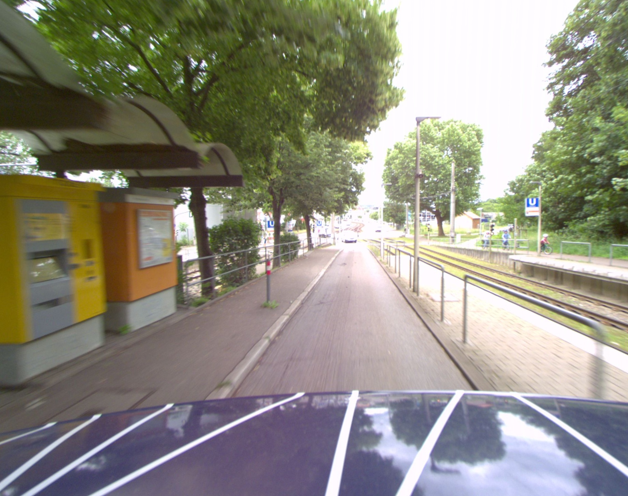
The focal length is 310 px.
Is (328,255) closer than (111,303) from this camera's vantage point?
No

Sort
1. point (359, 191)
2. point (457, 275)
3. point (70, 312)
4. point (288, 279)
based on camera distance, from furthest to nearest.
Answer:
1. point (359, 191)
2. point (457, 275)
3. point (288, 279)
4. point (70, 312)

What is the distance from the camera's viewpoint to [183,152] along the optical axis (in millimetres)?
3935

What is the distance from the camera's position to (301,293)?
8.41m

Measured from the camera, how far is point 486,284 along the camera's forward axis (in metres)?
15.0

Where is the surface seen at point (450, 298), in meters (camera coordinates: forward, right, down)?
(7.59, 3.55, 1.31)

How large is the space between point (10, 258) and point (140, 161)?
1.48 m

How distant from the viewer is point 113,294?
15.0 ft

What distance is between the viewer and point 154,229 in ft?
16.7

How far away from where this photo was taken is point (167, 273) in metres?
5.48

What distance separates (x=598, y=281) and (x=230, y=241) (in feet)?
43.3

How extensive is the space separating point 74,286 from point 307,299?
15.7 feet

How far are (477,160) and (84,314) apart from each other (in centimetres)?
5617

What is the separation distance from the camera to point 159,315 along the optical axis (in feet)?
17.7

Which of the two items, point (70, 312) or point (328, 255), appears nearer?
point (70, 312)

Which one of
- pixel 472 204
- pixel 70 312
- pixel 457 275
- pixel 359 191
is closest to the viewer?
pixel 70 312

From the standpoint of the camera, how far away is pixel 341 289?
9.00 metres

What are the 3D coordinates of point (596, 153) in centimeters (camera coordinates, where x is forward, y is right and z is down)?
(1352, 1422, -475)

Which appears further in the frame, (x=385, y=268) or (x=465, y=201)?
(x=465, y=201)

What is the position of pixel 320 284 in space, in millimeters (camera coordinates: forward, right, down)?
(10223, 318, 1177)

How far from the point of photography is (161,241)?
5.27 m

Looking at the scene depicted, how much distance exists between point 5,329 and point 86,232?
3.99ft

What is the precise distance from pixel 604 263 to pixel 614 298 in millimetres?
5288
